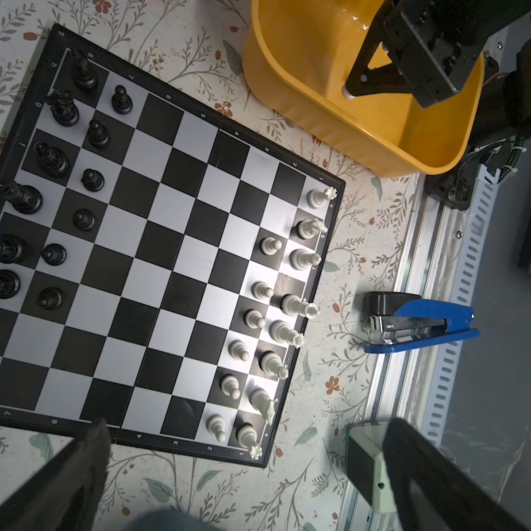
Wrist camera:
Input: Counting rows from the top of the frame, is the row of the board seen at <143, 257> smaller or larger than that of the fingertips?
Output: smaller
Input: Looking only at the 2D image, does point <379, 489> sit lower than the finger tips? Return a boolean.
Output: true
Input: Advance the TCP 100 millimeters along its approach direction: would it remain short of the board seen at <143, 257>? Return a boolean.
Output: true
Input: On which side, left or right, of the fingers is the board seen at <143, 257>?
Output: left
